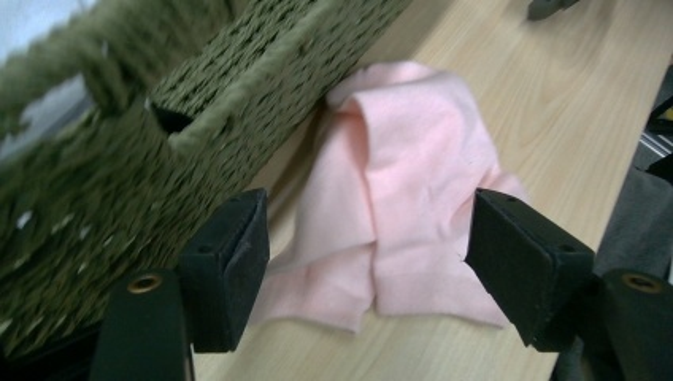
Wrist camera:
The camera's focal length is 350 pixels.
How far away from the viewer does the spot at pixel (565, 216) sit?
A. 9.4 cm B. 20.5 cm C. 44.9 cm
B. 20.5 cm

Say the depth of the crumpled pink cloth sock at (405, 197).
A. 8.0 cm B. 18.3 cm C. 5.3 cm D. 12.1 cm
B. 18.3 cm

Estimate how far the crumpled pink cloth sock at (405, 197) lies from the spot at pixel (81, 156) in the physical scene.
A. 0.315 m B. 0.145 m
B. 0.145 m

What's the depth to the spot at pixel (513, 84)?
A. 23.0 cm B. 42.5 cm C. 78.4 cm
A. 23.0 cm

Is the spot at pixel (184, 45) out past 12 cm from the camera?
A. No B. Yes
A. No

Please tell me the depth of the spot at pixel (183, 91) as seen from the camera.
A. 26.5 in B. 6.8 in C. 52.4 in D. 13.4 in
B. 6.8 in

